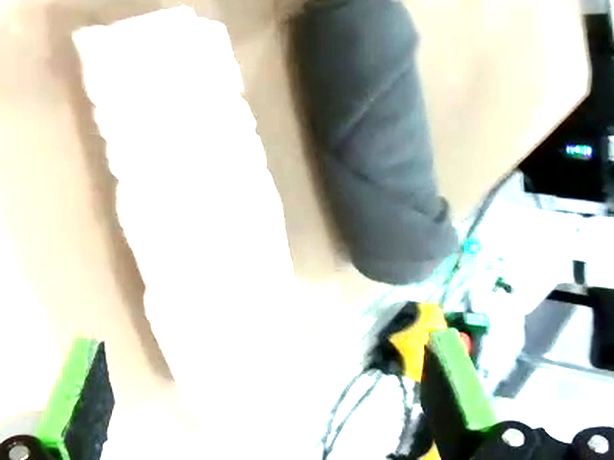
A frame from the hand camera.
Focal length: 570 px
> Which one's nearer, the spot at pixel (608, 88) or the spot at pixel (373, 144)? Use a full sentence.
Between the spot at pixel (373, 144) and the spot at pixel (608, 88), the nearer to the camera turns out to be the spot at pixel (373, 144).
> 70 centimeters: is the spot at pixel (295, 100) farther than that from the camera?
No.
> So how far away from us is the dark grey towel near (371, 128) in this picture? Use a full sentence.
The distance from the camera to the dark grey towel near (371, 128) is 34.6 centimeters.
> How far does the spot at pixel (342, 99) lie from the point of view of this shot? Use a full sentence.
The photo places the spot at pixel (342, 99) at a depth of 33.9 centimeters.
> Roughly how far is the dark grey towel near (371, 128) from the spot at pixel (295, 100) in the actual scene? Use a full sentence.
distance from the dark grey towel near (371, 128) to the spot at pixel (295, 100) is roughly 6.1 centimeters
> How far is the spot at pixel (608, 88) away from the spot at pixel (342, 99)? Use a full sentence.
Taking depth into account, the spot at pixel (608, 88) and the spot at pixel (342, 99) are 162.0 centimeters apart.
